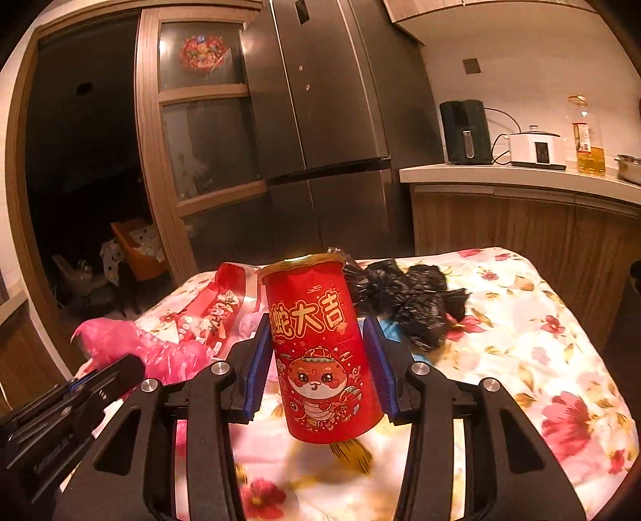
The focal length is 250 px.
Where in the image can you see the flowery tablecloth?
[533,341]

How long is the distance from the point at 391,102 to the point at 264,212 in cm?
90.3

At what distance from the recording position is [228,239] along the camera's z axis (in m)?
1.25

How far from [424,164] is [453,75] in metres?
0.62

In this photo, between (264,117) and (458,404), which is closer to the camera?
(458,404)

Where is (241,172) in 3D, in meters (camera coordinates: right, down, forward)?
(-0.430, -0.501, 1.267)

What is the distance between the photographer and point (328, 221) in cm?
102.3

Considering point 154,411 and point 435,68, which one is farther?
point 435,68

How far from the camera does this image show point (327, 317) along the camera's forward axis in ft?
0.31

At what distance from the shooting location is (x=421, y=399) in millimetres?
64

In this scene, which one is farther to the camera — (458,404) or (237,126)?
(237,126)

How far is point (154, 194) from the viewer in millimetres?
920

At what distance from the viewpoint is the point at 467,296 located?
0.22 metres

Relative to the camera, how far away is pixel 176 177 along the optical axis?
1006 millimetres

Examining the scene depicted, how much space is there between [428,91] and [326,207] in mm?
859

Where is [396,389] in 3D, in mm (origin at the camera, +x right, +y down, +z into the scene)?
(25, 41, 69)

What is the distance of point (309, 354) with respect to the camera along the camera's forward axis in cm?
9.1

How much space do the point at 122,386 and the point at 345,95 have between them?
0.92 meters
